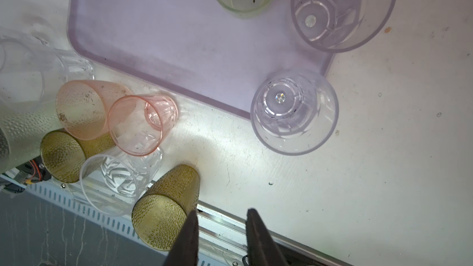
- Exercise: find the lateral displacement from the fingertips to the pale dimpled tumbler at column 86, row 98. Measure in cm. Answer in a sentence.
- The lateral shift required before the jaws line up with the pale dimpled tumbler at column 86, row 98 is 17 cm left.
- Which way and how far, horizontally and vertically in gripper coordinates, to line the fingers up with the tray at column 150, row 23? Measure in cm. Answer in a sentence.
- To center the tray at column 150, row 23 on the tool axis, the gripper moves 10 cm left and 7 cm up.
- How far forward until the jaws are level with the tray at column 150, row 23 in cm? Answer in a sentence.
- The remaining forward travel before the fingers are even with the tray at column 150, row 23 is 25 cm.
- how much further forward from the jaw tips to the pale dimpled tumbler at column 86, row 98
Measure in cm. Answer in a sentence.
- Along the gripper's pointing direction, the pale dimpled tumbler at column 86, row 98 lies ahead of the fingertips by 17 cm.
